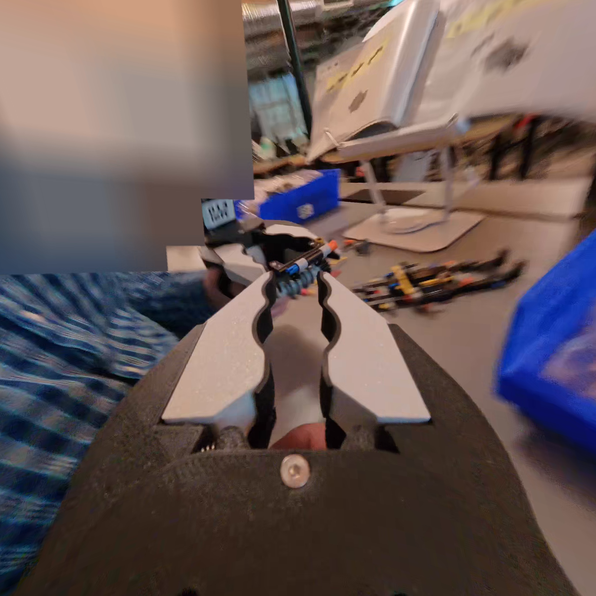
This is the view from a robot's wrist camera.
1. Find the distance between the long partial build located at column 419, row 283 and the surface at column 566, row 574.
a) 256 mm b) 166 mm
a)
2. Find the distance between the open instruction booklet located at column 403, row 80 and the rod located at column 309, row 259.
a) 230 mm b) 405 mm
b)
3. Find the distance between the surface at column 377, row 327 and the surface at column 377, row 250.
a) 415 mm b) 192 mm
a)
4. Find the distance between the surface at column 113, row 420 and the surface at column 136, row 289.
a) 174 mm b) 373 mm
b)
